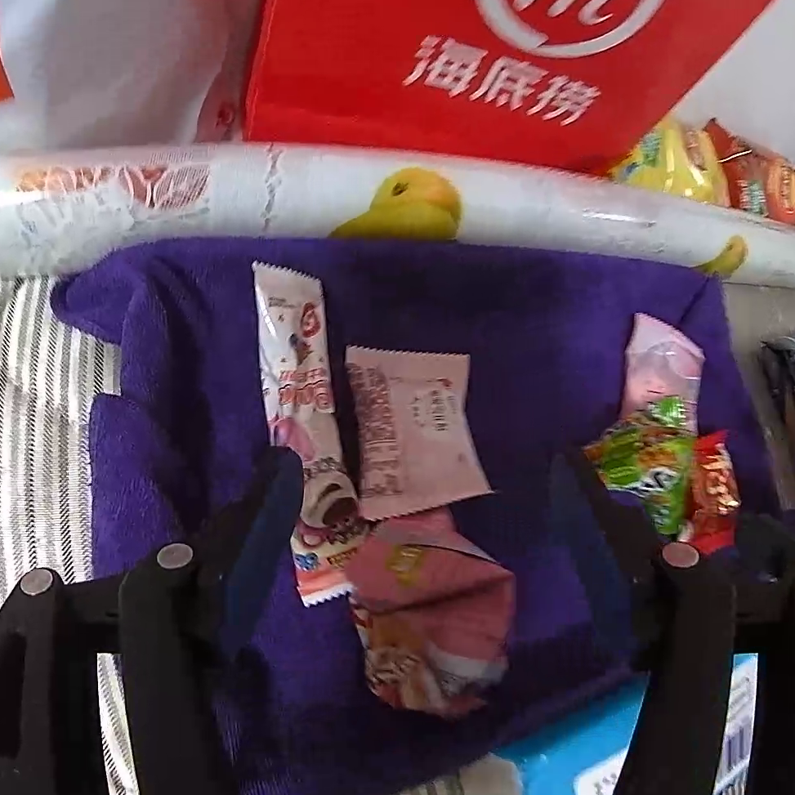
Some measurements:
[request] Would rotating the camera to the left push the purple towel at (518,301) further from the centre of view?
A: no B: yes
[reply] B
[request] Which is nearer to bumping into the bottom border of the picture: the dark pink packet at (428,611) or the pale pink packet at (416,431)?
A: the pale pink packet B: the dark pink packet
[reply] B
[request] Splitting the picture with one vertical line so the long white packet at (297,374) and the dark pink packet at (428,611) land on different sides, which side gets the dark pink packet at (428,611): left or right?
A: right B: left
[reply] A
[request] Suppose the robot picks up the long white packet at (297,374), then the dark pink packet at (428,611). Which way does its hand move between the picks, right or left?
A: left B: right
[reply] B
